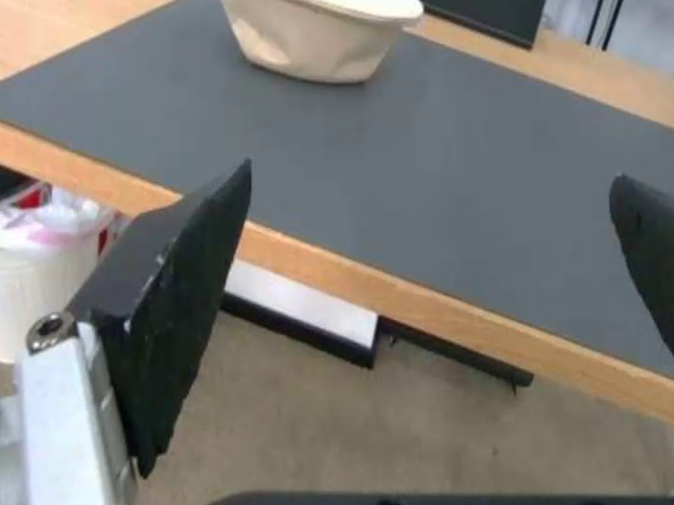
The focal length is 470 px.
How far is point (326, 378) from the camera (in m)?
1.227
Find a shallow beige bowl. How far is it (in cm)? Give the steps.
Location: (308, 19)
Opposite edges: (220, 2), (419, 19)
Size in pixels = sqrt((419 - 220)^2 + (19 - 2)^2) = 200 px
Actual size ≈ 17.7 cm
Distance = focal length * actual size / size in pixels = 470 * 17.7 / 200 = 41.6 cm
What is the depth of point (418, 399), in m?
1.244
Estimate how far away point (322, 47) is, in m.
0.413
